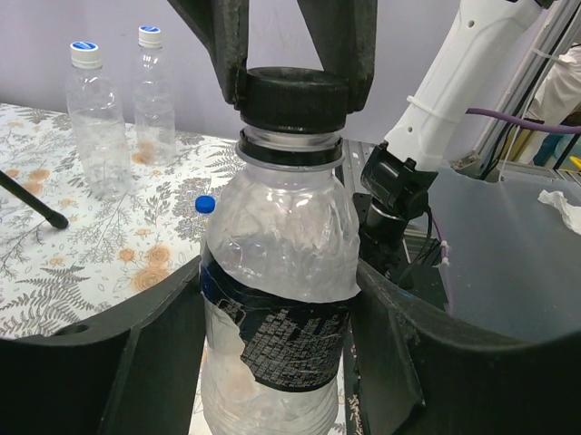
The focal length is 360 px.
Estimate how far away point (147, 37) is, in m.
0.492
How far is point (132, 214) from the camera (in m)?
0.514
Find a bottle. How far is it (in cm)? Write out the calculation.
Position in the image: (93, 103)
Edges: (78, 42), (116, 200)
Apparent size = sqrt((116 - 78)^2 + (200 - 42)^2) = 163 px
True size ≈ 21.8 cm
Distance = focal length * true size / apparent size = 360 * 21.8 / 163 = 48.1 cm
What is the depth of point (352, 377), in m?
0.380
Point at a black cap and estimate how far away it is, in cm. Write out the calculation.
Position in the image: (287, 100)
Edges: (244, 96), (348, 105)
Apparent size = sqrt((348 - 244)^2 + (105 - 96)^2) = 104 px
True size ≈ 2.7 cm
Distance = focal length * true size / apparent size = 360 * 2.7 / 104 = 9.3 cm
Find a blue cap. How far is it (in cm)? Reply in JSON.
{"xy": [204, 203], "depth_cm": 53.8}
